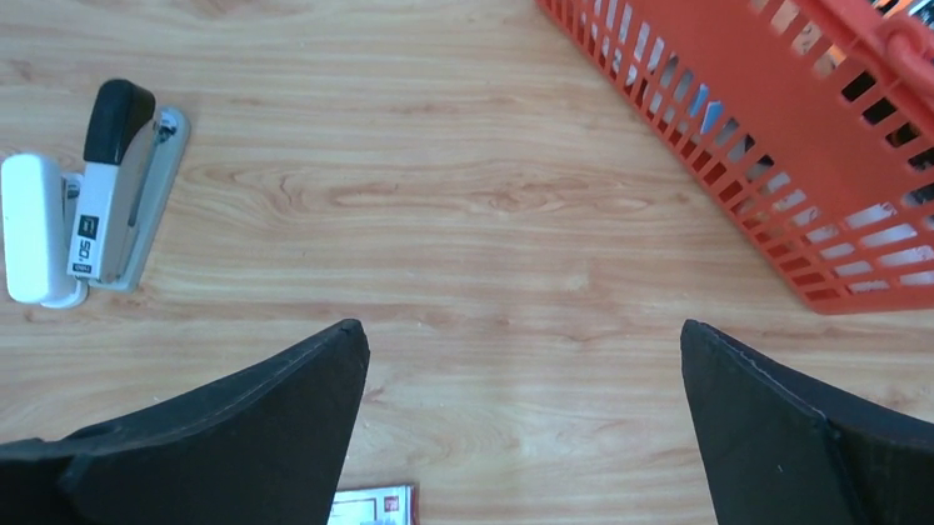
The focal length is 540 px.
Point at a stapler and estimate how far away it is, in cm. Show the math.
Location: (83, 219)
Edge pixels: (42, 305), (119, 80)
Apparent span = √((119 - 42)² + (305 - 80)²) = 238 px
Real span ≈ 16.5 cm
Depth = focal length × real span / apparent span = 540 × 16.5 / 238 = 37.4 cm
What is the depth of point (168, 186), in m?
0.420
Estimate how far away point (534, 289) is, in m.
0.423
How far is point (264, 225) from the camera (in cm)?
42.2
